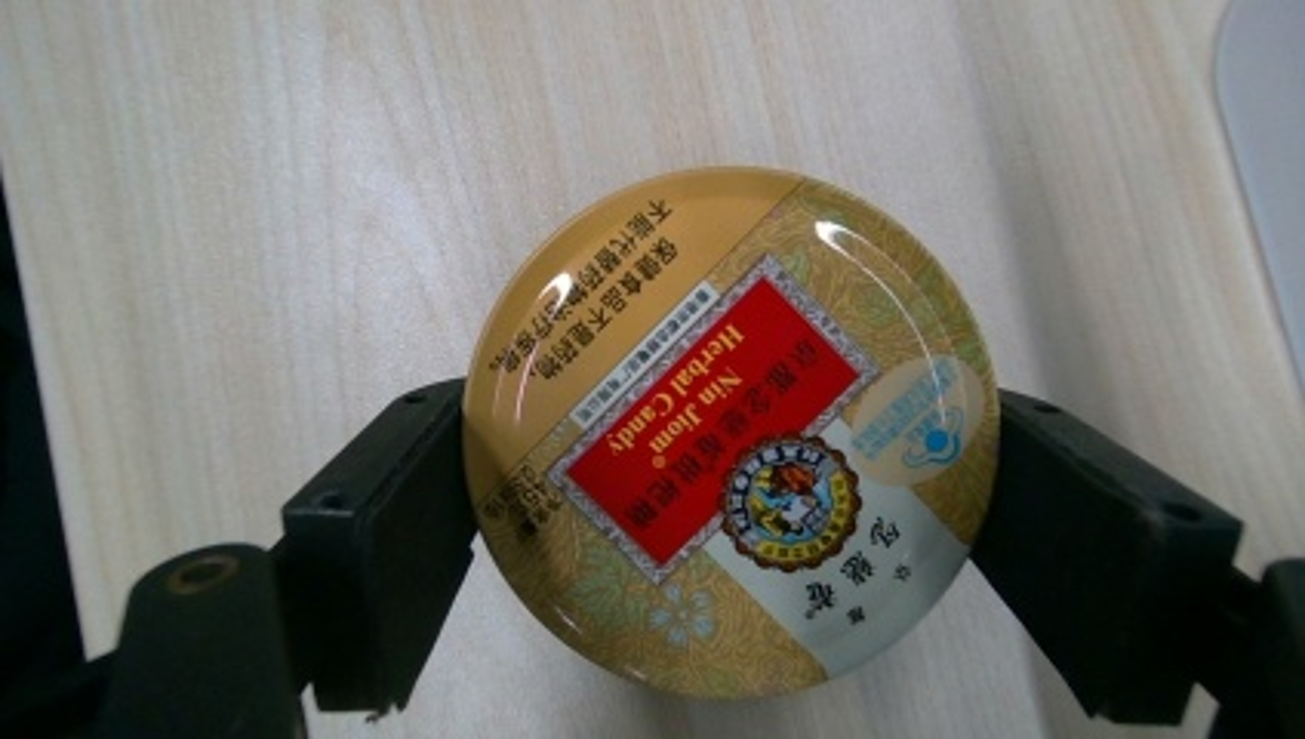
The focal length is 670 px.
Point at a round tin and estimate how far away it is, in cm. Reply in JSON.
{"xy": [730, 432], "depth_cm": 8.2}
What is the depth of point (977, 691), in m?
0.121
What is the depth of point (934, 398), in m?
0.081
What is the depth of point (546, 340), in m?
0.082
